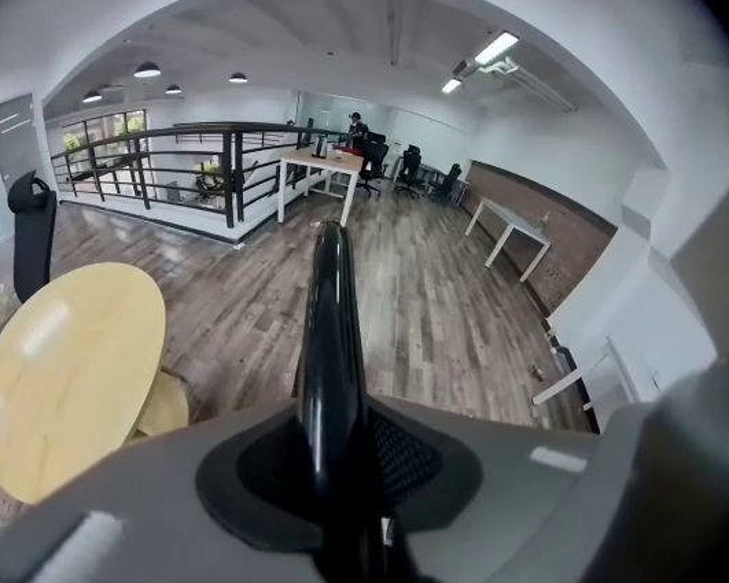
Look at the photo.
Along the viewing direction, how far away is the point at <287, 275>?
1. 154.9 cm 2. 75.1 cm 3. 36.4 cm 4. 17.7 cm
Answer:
1. 154.9 cm
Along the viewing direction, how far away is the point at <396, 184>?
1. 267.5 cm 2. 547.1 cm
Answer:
2. 547.1 cm
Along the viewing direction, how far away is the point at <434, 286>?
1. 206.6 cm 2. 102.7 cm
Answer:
1. 206.6 cm
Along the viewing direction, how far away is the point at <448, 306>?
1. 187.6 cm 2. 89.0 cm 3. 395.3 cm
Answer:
1. 187.6 cm
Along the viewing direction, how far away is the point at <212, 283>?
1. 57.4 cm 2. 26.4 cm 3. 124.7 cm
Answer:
3. 124.7 cm
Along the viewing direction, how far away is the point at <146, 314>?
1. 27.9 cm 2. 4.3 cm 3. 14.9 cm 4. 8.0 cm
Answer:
1. 27.9 cm
